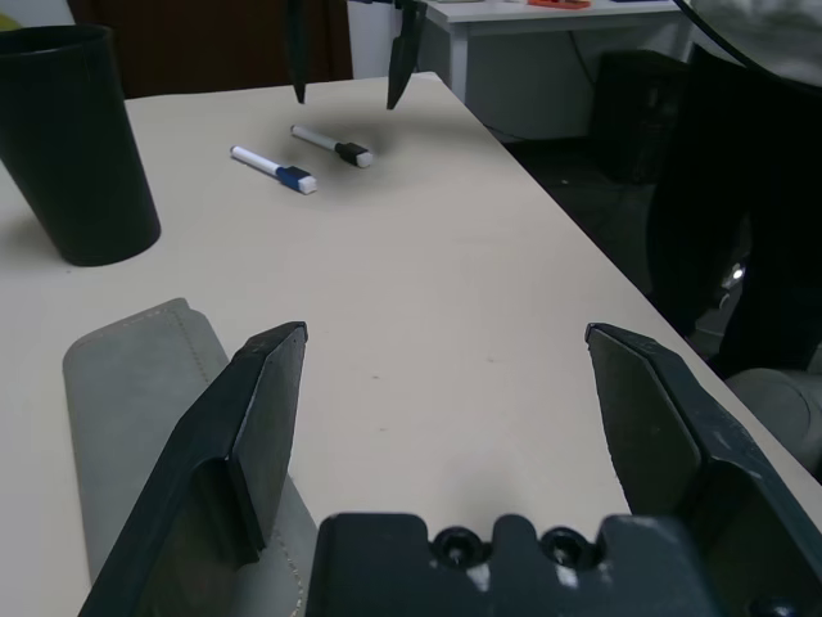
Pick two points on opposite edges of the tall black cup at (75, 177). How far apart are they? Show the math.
Actual size ≈ 13.5 cm
Endpoints: (38, 28), (98, 264)
Size in pixels = √((98 − 38)² + (264 − 28)²) = 244 px
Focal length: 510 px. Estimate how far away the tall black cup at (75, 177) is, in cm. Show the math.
Depth = focal length × actual size ÷ size in pixels = 510 × 13.5 ÷ 244 = 28.2 cm
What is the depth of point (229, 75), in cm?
207.5
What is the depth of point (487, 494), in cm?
17.5
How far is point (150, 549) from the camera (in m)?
0.063
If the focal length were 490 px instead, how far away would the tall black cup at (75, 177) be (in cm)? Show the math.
Depth = focal length × actual size ÷ size in pixels = 490 × 13.5 ÷ 244 = 27.1 cm
